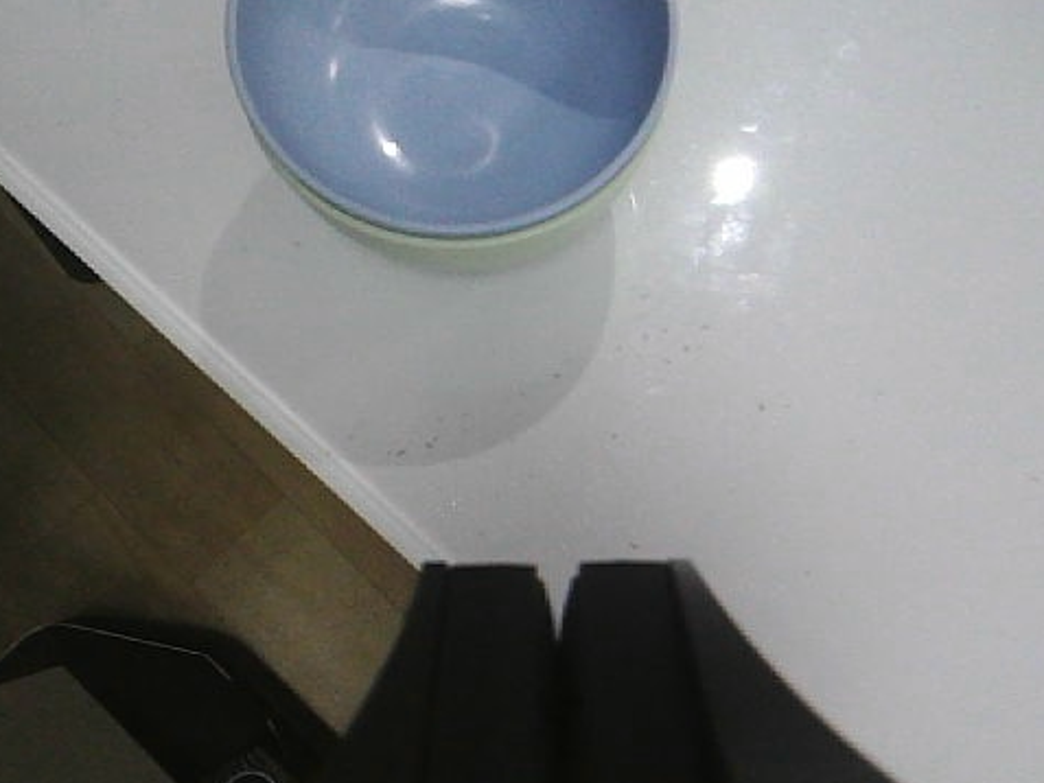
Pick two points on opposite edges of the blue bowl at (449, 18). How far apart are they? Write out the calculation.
True size ≈ 13.7 cm
Opposite edges: (228, 45), (670, 45)
Apparent size = 670 - 228 = 442 px
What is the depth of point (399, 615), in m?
1.11
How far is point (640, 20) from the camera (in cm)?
35.1
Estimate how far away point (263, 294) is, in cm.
38.0
